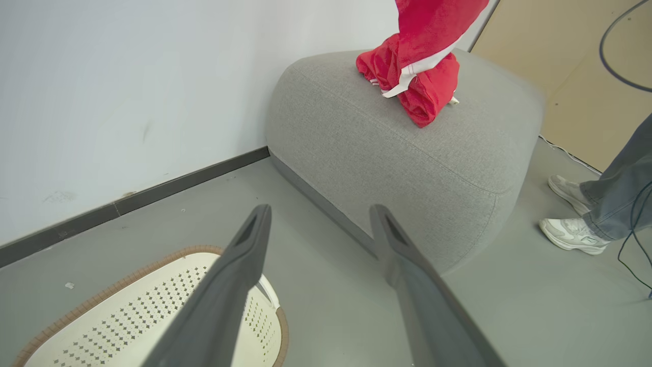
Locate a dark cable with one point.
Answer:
[619, 254]

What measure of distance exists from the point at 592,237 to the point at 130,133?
4.497ft

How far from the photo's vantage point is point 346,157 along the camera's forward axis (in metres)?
0.500

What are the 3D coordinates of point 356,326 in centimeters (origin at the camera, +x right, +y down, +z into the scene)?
(6.5, 30.1, 50.4)

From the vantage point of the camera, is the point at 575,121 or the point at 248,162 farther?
the point at 575,121

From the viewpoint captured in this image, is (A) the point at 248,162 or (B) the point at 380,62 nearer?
(B) the point at 380,62

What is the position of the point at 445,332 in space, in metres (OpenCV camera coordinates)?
(0.027, 0.034, 0.055)

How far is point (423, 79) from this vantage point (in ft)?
1.352

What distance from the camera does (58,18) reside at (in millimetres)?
294

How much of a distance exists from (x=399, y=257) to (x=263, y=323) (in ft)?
1.322

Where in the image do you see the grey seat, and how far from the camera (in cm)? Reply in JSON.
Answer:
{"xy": [407, 157], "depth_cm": 43.1}

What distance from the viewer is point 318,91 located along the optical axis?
1.662 ft

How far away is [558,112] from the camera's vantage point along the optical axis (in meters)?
1.487

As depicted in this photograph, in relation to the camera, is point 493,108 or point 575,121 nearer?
point 493,108

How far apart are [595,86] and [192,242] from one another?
2.087m

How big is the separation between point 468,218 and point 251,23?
1.774ft

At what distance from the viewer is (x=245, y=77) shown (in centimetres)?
56.5

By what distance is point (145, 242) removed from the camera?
1.715ft

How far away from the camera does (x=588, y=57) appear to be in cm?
128.9
